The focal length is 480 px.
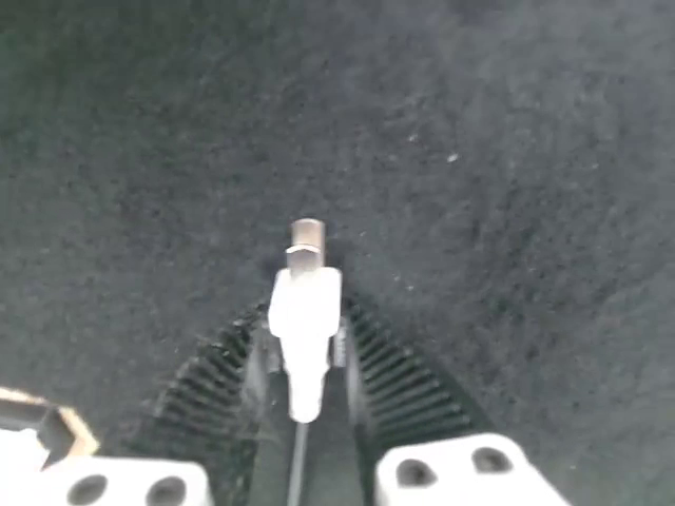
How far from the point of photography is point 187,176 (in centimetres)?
10.9

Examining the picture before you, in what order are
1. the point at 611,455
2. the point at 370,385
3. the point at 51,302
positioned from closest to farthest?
the point at 370,385 < the point at 51,302 < the point at 611,455

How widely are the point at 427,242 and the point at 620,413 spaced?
8.7cm

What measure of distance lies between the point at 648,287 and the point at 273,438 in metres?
0.112

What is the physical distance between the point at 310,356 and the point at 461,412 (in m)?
0.040

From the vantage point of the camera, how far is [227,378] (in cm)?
9.6

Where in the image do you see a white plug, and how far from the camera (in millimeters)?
(304, 343), 114 millimeters

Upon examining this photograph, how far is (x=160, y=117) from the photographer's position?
103 millimetres

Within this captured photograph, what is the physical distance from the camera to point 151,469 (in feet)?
0.242

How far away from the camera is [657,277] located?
0.421 ft

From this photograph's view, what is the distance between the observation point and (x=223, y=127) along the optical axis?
0.105 meters

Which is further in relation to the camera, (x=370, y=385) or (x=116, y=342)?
(x=116, y=342)

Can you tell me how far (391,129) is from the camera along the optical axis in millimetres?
108

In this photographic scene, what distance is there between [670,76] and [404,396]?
3.65 inches

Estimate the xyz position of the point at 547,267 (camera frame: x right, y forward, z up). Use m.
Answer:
(0.056, 0.125, -0.005)

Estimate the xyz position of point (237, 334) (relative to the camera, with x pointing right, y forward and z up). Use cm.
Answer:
(-2.1, 10.9, -2.0)

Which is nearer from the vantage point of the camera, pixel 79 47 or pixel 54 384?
pixel 79 47

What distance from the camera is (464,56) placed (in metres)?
0.103
